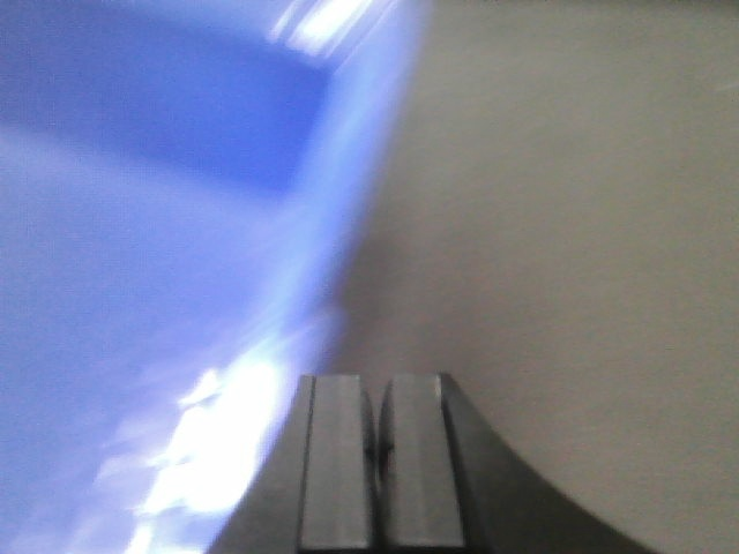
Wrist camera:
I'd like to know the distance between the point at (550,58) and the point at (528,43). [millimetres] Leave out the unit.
39
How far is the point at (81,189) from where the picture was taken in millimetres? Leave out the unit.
383
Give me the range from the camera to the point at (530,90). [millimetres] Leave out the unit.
706
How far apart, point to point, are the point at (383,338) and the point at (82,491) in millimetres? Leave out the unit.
285
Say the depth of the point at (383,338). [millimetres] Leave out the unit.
522
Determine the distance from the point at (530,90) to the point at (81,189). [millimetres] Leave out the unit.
531
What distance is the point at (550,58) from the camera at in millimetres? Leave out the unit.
737
